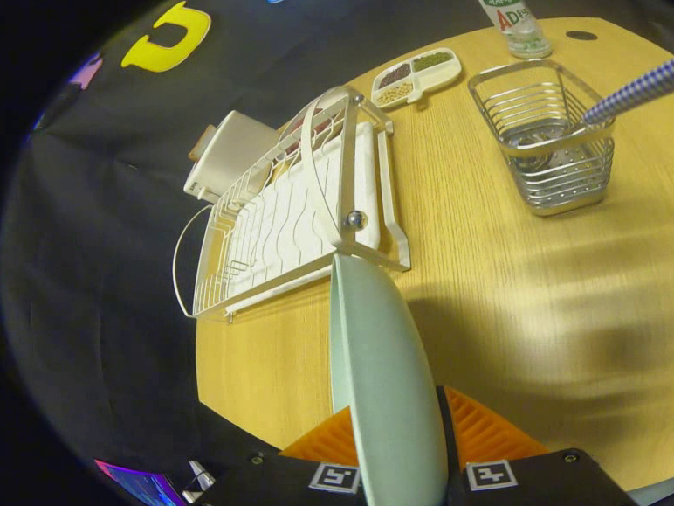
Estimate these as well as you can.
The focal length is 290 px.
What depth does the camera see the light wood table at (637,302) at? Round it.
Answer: 10 cm
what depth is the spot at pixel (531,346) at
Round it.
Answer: 15 cm
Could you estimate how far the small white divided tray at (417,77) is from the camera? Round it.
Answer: 36 cm
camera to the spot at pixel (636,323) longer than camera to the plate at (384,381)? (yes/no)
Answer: yes
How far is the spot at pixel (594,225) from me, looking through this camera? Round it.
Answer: 15 cm
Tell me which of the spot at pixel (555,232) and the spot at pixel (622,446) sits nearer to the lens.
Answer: the spot at pixel (622,446)
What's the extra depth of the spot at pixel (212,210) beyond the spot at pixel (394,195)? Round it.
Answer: 24 cm
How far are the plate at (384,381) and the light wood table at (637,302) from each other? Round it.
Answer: 18 cm
